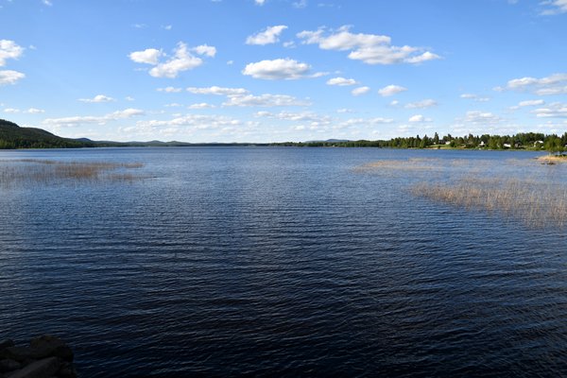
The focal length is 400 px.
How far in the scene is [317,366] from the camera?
15.4 m

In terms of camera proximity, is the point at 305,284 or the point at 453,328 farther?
the point at 305,284

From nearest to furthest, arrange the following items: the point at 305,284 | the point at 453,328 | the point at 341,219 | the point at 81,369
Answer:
the point at 81,369
the point at 453,328
the point at 305,284
the point at 341,219

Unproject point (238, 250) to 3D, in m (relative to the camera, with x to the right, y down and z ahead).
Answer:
(-3.35, 4.62, 30.11)

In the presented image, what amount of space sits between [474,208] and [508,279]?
979 inches

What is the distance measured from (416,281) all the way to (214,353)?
1314cm

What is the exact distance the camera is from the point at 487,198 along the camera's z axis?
54000 mm

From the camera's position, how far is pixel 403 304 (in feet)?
67.6

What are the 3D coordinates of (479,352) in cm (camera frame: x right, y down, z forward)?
(796, 661, 1638)

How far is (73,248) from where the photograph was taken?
3062 cm

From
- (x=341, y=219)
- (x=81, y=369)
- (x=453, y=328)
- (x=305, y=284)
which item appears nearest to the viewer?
(x=81, y=369)

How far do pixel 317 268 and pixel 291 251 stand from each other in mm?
4263

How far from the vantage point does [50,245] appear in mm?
31312

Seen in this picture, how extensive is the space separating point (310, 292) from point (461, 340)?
25.9ft

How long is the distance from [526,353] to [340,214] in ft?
92.0

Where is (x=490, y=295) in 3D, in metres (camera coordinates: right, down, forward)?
(11.29, 5.79, 21.97)

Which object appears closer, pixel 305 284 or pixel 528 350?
pixel 528 350

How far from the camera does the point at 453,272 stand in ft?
83.7

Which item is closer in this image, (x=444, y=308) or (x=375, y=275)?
(x=444, y=308)

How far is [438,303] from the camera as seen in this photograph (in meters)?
20.8

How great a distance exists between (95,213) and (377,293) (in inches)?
1335

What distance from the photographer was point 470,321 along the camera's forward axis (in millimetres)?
18875

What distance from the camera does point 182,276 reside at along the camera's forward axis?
80.8ft
